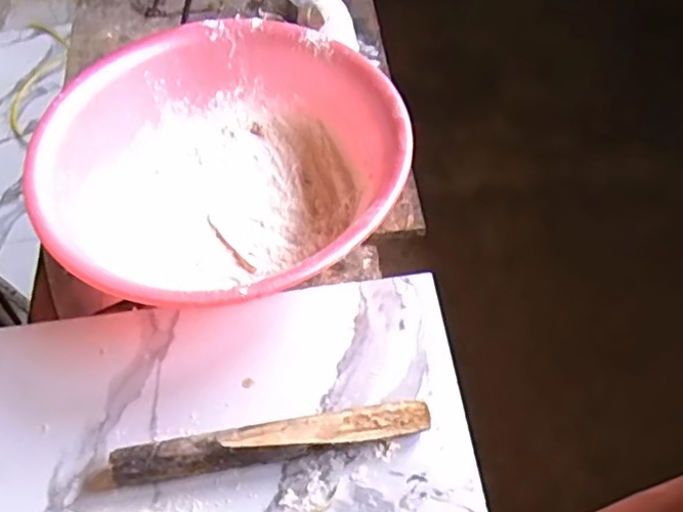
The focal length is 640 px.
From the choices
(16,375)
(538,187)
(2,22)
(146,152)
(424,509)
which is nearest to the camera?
(424,509)

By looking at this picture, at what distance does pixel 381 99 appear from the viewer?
2.531 ft

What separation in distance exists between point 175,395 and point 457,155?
141.7cm

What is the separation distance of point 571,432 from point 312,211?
954 mm

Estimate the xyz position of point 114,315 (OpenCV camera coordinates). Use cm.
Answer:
(-25.2, 6.7, 71.8)

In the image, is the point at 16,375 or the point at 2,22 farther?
the point at 2,22

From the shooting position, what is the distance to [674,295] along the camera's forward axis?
1.63 metres

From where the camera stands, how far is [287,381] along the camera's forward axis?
2.211 feet

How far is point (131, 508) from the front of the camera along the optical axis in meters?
0.60

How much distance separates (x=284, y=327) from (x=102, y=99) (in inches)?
14.12

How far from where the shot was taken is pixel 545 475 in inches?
53.45

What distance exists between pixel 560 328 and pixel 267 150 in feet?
3.48

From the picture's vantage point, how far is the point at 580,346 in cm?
157.2

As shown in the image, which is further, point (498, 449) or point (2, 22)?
point (2, 22)

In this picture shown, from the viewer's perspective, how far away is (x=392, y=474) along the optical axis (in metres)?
0.62

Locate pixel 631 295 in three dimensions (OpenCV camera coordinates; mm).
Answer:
(760, 103, 1654)

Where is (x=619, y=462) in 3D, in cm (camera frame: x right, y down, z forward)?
(60.8, 45.2, 136.7)

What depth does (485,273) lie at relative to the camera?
1750mm

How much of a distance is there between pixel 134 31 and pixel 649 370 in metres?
1.31

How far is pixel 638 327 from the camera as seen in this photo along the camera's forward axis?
5.237 ft

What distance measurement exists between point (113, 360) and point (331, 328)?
236 mm

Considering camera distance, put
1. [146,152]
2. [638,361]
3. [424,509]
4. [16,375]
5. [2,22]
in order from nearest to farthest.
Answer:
1. [424,509]
2. [16,375]
3. [146,152]
4. [638,361]
5. [2,22]
